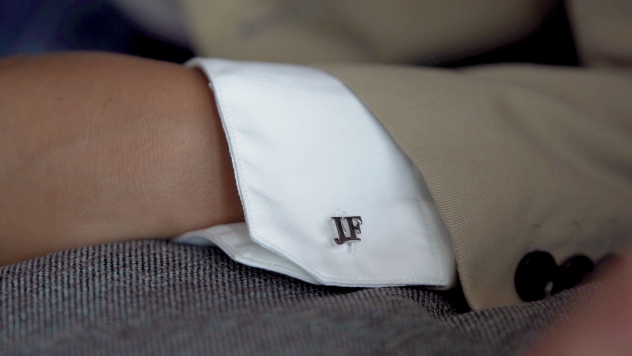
Question: Estimate how far from the lens the black jacket button seen at (535, 275) is. I need it in centimeters.
Answer: 21.5 cm.

Question: How far away from the viewer does the french cuff seen at (321, 183) sit (centimeters)?
Answer: Depth: 20.5 cm.

Question: Pick the nearer of the surface at (303, 80) and the surface at (256, 293).
Answer: The surface at (256, 293) is in front.

Question: Check whether the distance from the camera to the surface at (384, 187) is below 8.9 cm.
Answer: no

Question: Estimate the camera's range to the surface at (281, 201). I need it in centimeters.
Answer: 19.9 cm.

Question: How far is it from the black jacket button seen at (535, 275) over to the surface at (303, 80) (centimeters)?
Answer: The distance is about 9.0 cm.

